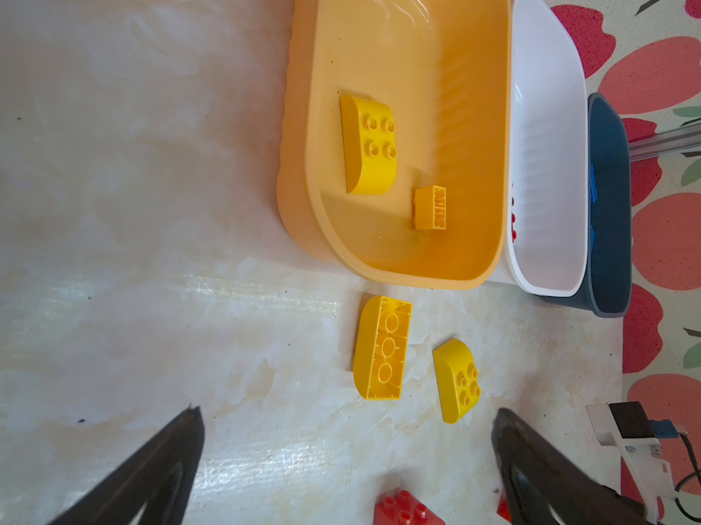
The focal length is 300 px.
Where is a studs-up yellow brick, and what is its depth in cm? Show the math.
Position in the image: (366, 117)
Edges: (343, 146), (395, 142)
Span in the image = √((395 - 343)² + (146 - 142)²) = 52 px
Real span ≈ 3.7 cm
Depth = focal length × real span / span in the image = 300 × 3.7 / 52 = 21.3 cm
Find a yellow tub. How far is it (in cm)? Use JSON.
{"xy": [414, 50], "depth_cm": 25.8}
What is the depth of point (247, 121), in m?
0.18
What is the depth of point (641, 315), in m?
0.63
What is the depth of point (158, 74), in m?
0.15
